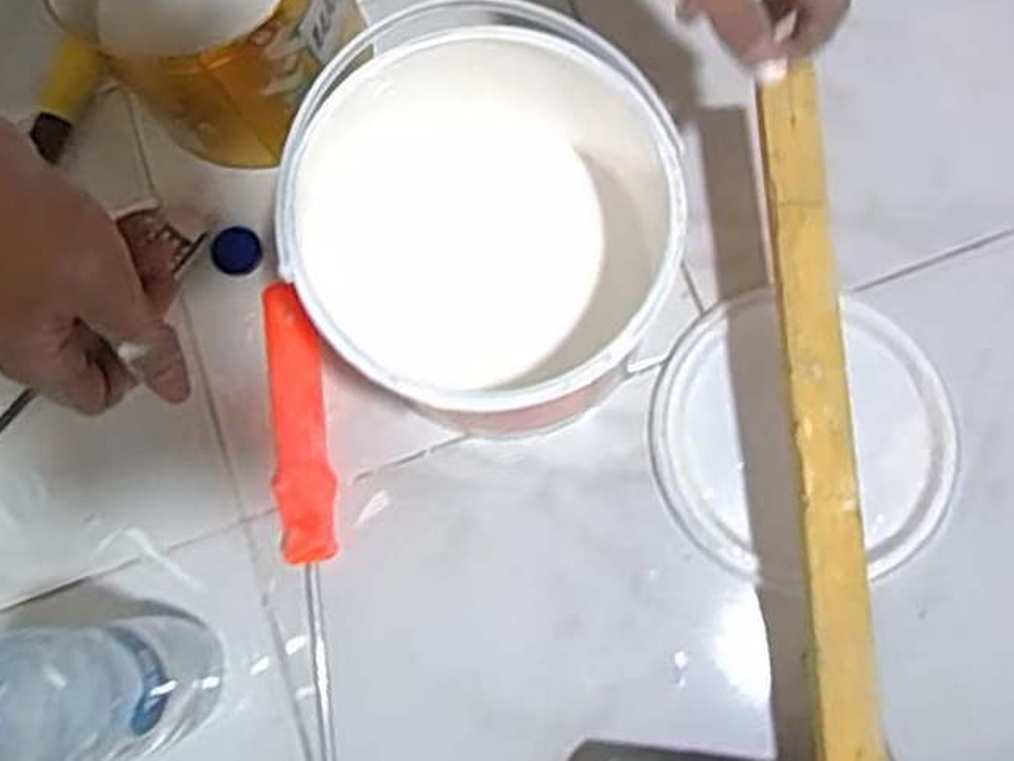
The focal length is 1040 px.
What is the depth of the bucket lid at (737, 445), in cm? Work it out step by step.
Endpoints: (647, 437), (958, 437)
Physical size ≈ 18.2 cm
Size in the image = 958 - 647 = 311 px
Depth = focal length * physical size / size in the image = 1040 * 18.2 / 311 = 60.9 cm
